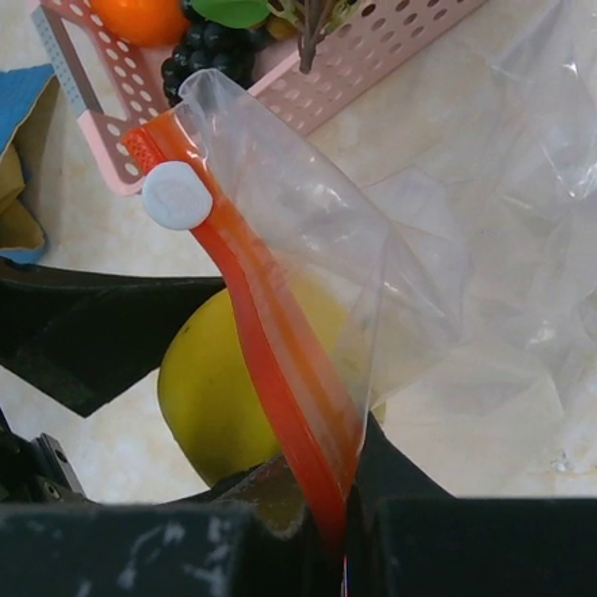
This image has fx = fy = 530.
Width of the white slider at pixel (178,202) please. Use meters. To grasp the white slider at pixel (178,202), the gripper must open about 0.013 meters.
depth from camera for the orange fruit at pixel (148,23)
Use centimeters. The z-distance from the camera to the orange fruit at pixel (148,23) is 34.6 centimeters.
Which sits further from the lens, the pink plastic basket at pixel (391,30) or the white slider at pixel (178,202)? Looking at the white slider at pixel (178,202) and the pink plastic basket at pixel (391,30), the one further back is the pink plastic basket.
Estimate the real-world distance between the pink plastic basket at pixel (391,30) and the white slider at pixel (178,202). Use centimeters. The distance from the pink plastic basket at pixel (391,30) to the white slider at pixel (178,202) is 22.7 centimeters.
